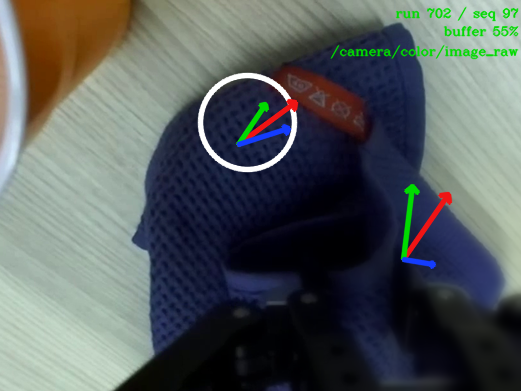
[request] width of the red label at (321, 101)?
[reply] 0.012 metres.
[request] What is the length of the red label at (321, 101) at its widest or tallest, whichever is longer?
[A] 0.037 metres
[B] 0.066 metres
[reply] [A] 0.037 metres
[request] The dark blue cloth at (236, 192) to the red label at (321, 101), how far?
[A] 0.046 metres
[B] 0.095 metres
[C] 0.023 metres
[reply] [A] 0.046 metres
